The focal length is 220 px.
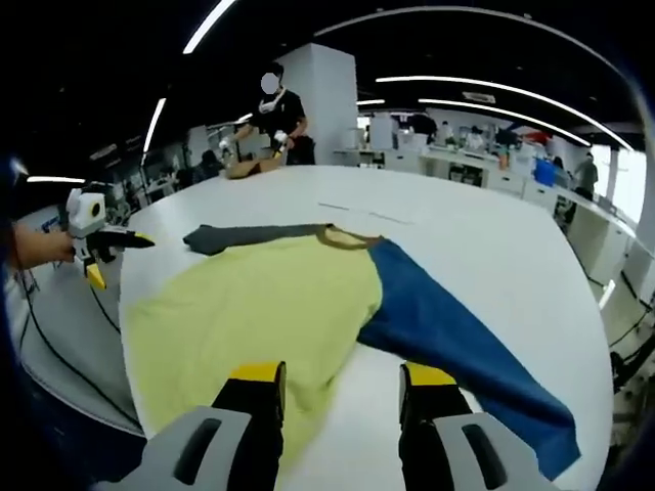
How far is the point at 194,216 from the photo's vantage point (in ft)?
2.141

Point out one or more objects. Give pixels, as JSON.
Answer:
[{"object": "person", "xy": [281, 118]}]

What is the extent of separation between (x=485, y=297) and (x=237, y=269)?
1.268 ft

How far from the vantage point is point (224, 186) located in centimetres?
107.0

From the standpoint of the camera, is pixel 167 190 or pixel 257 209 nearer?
pixel 257 209

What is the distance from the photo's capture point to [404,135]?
80.11 inches

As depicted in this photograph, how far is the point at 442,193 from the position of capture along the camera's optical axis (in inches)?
26.31

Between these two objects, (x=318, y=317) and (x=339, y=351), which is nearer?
(x=339, y=351)

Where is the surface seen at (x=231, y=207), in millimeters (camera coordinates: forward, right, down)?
(671, -369, -194)

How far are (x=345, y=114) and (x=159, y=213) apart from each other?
2837mm

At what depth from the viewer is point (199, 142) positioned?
4.079 m

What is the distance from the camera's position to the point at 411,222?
46.8 centimetres

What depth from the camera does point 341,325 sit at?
9.02 inches

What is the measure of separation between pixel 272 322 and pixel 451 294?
234mm

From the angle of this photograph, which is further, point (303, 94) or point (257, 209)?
point (303, 94)

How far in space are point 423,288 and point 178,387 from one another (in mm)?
320

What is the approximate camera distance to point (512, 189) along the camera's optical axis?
4.961 ft

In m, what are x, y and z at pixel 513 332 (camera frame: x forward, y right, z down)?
(0.194, 0.216, 0.086)
